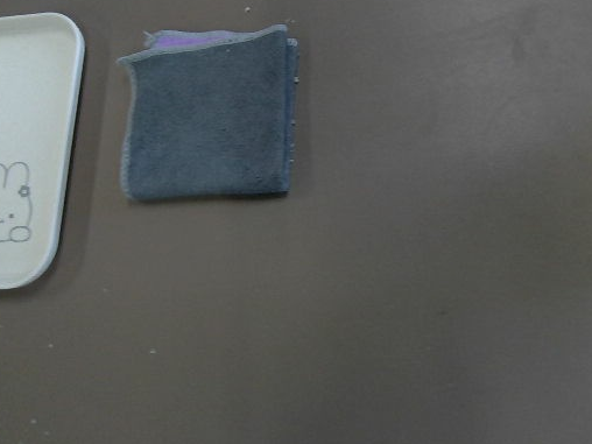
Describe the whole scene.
A plain brownish-grey surface fills the view, with a few small specks scattered on it. A folded blue-grey cloth with a bit of purple showing at its top edge lies toward the upper left. At the left edge is part of a white tray with rounded corners and a line drawing of a bunny.
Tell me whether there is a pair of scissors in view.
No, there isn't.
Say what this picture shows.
A folded blue-grey cloth and part of a white tray with a cartoon bunny on it rest on a plain brownish-grey surface.
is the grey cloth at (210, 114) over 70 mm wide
Yes
